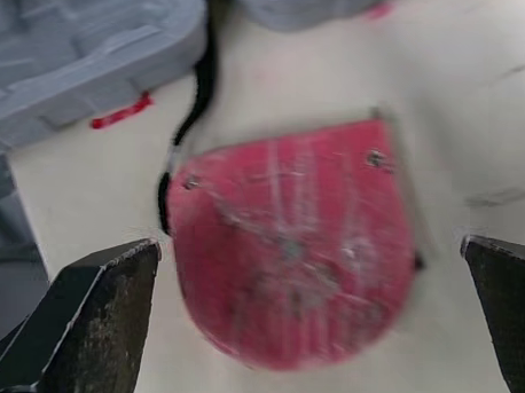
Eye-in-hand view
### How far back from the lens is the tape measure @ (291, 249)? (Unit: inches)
I'd estimate 4.2 in.

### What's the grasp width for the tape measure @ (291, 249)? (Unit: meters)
0.058 m wide.

